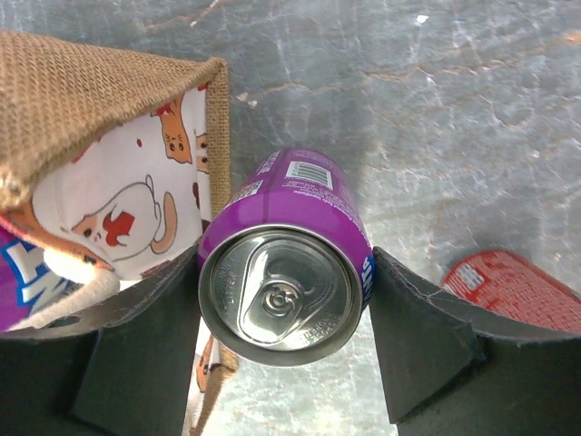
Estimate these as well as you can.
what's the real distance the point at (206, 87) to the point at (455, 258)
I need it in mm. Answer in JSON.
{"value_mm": 191}

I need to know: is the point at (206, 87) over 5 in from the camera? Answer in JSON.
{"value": true}

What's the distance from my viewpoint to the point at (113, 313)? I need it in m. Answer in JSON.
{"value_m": 0.081}

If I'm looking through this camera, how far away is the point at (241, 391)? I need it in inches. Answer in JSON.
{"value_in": 10.8}

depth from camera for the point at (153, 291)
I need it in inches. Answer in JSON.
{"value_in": 3.8}

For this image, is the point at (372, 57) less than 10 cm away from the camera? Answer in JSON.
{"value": false}

